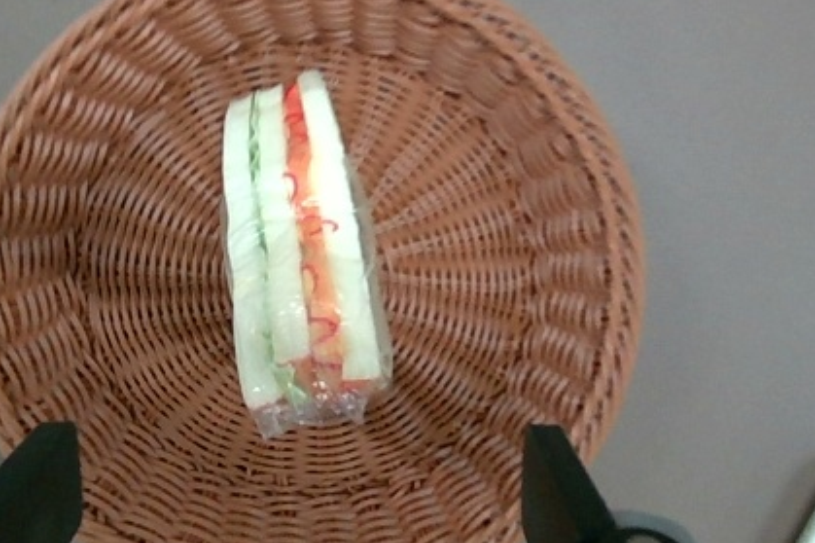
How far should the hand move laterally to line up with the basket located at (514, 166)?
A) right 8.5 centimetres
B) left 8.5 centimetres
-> A
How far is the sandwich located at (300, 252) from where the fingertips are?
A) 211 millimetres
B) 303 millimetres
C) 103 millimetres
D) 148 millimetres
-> C
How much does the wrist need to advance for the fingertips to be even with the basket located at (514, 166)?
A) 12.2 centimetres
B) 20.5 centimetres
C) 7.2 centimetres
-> B
